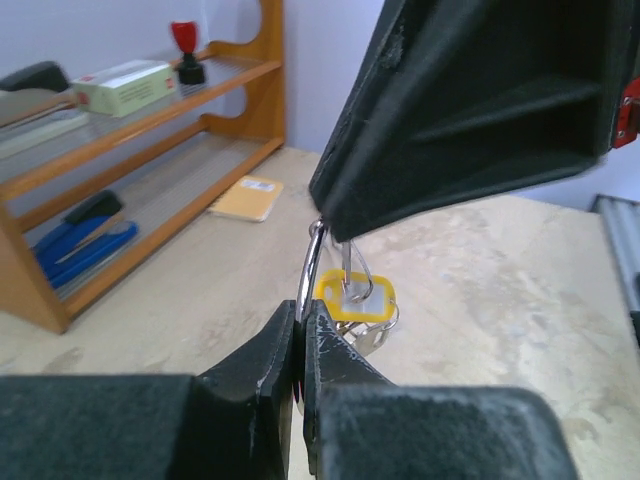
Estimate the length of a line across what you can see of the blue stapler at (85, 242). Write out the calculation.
Physical size ≈ 6.3 cm
Edge pixels: (68, 215), (98, 262)
Size in pixels = sqrt((98 - 68)^2 + (262 - 215)^2) = 56 px
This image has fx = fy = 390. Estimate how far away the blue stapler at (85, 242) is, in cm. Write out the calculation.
Depth = focal length * physical size / size in pixels = 390 * 6.3 / 56 = 43.9 cm
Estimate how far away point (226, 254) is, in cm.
49.4
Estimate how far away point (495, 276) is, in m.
0.48
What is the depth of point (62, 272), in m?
0.43
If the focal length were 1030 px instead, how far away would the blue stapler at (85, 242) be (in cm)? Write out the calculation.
Depth = focal length * physical size / size in pixels = 1030 * 6.3 / 56 = 115.9 cm
